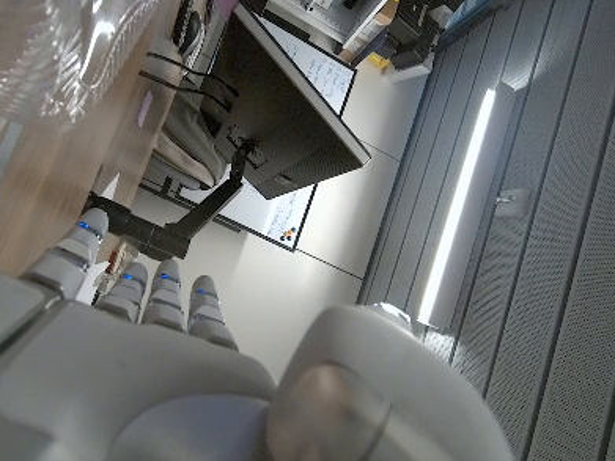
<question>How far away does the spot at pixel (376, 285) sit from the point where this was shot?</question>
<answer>The spot at pixel (376, 285) sits about 95.8 inches away.</answer>
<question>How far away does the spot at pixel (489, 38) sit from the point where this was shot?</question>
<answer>The spot at pixel (489, 38) sits about 100.4 inches away.</answer>
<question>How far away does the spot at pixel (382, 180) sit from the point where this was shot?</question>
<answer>The spot at pixel (382, 180) sits about 106.2 inches away.</answer>
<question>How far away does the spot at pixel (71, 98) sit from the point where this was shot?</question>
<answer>The spot at pixel (71, 98) sits about 4.9 inches away.</answer>
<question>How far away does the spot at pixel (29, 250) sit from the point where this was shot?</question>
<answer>The spot at pixel (29, 250) sits about 11.9 inches away.</answer>
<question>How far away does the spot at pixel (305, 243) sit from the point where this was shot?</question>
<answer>The spot at pixel (305, 243) sits about 94.9 inches away.</answer>
